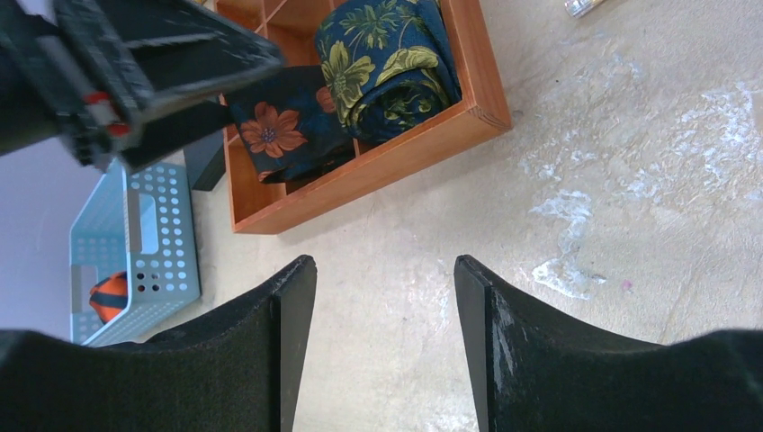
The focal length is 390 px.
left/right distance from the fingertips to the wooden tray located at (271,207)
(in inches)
left: 3.7 in
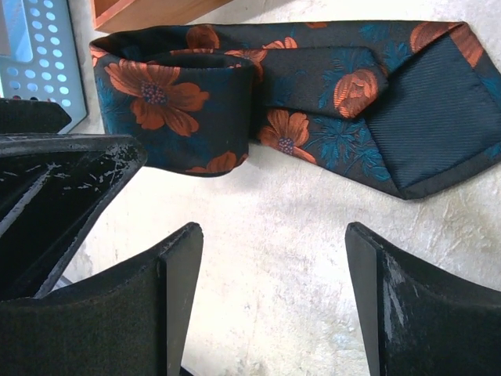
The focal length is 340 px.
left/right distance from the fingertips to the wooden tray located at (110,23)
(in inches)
left: 4.8 in
